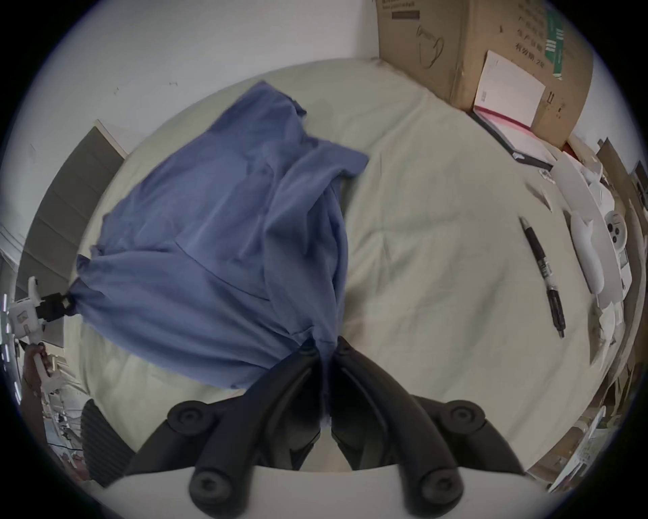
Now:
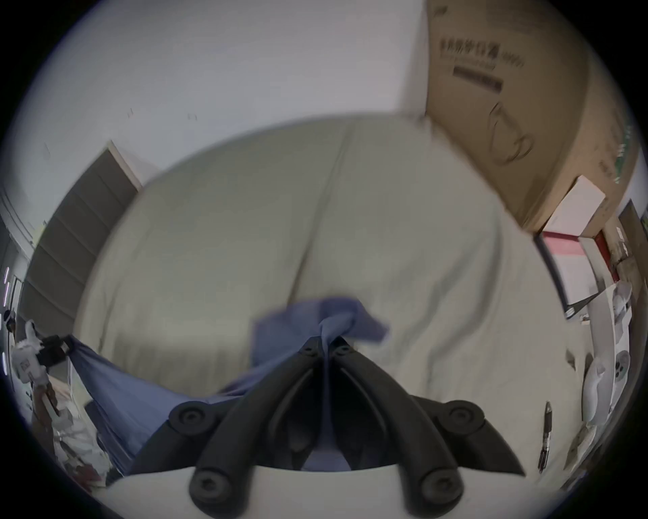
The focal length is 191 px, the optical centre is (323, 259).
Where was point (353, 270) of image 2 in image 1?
hidden
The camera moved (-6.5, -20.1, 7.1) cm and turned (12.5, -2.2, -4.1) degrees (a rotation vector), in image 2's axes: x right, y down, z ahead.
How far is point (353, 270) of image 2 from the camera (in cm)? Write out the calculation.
In image 1: hidden, so can't triangulate
Depth ≈ 25.1 cm
